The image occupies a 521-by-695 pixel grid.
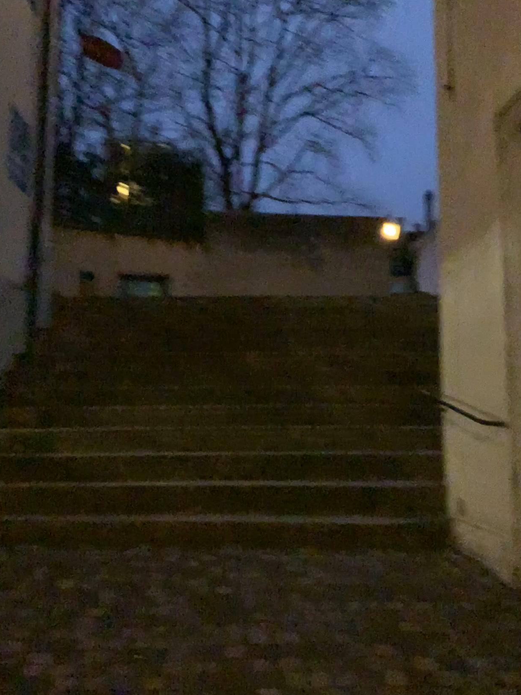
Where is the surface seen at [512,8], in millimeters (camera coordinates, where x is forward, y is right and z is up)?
(3048, 1133, 1522)

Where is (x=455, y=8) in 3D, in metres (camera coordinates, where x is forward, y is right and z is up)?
(3.69, 1.06, 1.84)

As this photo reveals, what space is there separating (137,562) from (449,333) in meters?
2.04

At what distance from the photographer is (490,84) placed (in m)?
3.27

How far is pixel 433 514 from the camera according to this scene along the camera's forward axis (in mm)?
4071

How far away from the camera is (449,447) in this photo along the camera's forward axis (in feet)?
12.3

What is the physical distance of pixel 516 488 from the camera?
117 inches

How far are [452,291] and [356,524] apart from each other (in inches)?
56.9

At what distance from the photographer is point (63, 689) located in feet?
7.29

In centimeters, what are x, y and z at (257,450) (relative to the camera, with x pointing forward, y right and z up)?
(489, -2, -74)

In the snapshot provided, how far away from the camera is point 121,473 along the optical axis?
15.0ft

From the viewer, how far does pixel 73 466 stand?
4666mm

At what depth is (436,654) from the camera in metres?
2.43

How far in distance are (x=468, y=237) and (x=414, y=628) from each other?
192 centimetres

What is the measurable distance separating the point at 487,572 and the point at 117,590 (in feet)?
5.65

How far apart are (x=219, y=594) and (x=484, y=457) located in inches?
55.6

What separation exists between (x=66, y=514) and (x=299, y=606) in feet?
6.12

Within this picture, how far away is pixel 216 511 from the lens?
410 cm
